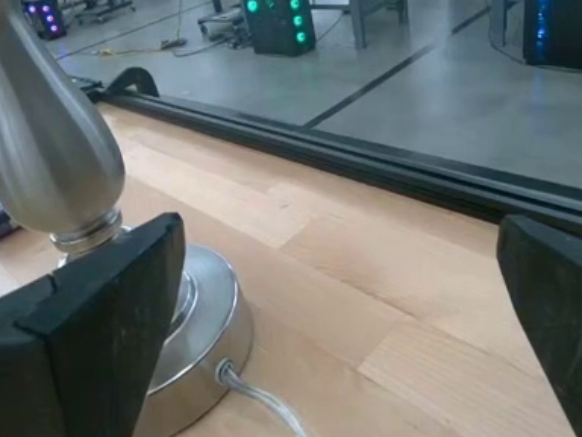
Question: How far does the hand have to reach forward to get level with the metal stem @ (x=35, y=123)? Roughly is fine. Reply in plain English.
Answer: 11cm more.

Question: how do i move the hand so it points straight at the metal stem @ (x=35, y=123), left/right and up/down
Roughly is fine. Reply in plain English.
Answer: Just 12cm to the left and 0cm up.

